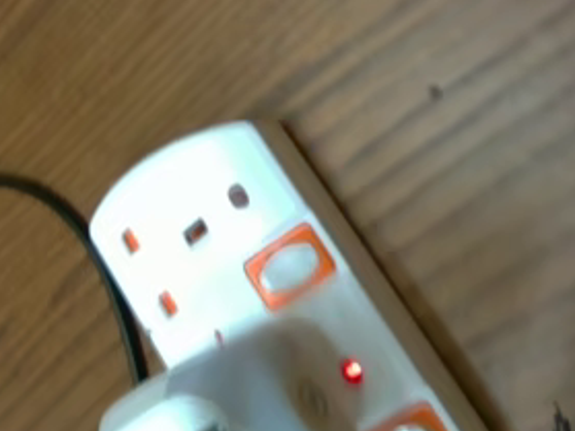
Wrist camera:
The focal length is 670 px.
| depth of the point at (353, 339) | 17.4 centimeters |
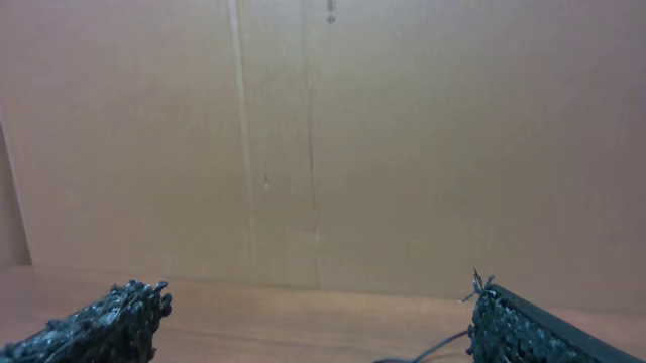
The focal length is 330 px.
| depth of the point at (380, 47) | 56.0 centimeters |
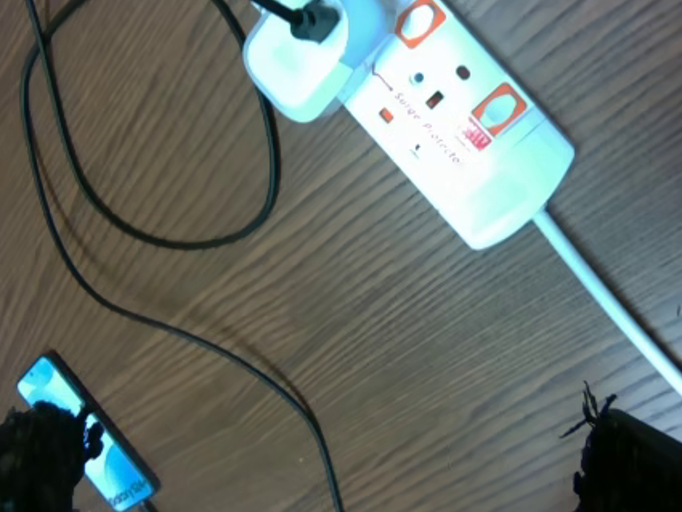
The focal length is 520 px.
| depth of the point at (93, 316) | 42.8 centimeters |
